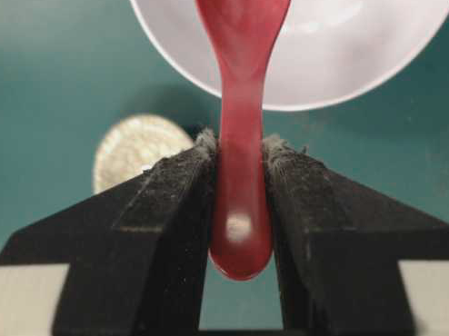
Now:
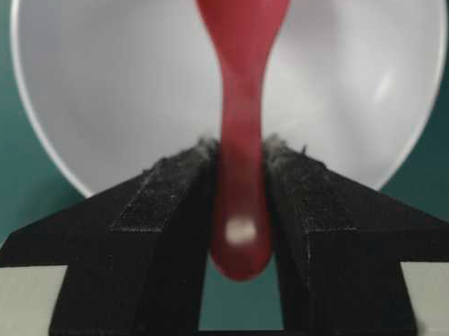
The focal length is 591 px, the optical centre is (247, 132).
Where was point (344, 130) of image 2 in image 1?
[388, 23]
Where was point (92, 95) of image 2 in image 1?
[180, 4]
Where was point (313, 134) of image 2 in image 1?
[363, 33]
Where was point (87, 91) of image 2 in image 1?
[176, 0]
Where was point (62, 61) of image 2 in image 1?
out of view
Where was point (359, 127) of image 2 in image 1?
[401, 18]
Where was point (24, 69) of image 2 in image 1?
out of view
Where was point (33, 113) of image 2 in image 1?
[136, 10]
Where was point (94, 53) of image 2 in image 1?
out of view
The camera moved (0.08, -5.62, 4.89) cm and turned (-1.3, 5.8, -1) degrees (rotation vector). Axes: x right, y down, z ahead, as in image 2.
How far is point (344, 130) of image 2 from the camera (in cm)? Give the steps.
Same point in image 1: (388, 23)
Lens distortion: small
Corrected for the turn = (388, 23) rotated by (1.3, -5.8, 1) degrees = (328, 13)
Disparity in y = 13 - 130 = -117 px
Pixels from centre = 13 - 132 = -119 px
Depth = (focal length * move down - pixels from centre * move ahead) / disparity = (591 * (-5.62) - (-119) * 4.89) / (-117) = (-3321.42 - (-581.91)) / (-117) = -2739.51 / (-117) = 23.4 cm
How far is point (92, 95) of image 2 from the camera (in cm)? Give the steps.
Same point in image 1: (180, 4)
Lens distortion: small
Corrected for the turn = (180, 4) rotated by (1.3, -5.8, 1) degrees = (120, -14)
Disparity in y = -14 - 95 = -109 px
Pixels from centre = -14 - 132 = -146 px
Depth = (focal length * move down - pixels from centre * move ahead) / disparity = (591 * (-5.62) - (-146) * 4.89) / (-109) = (-3321.42 - (-713.94)) / (-109) = -2607.48 / (-109) = 23.9 cm
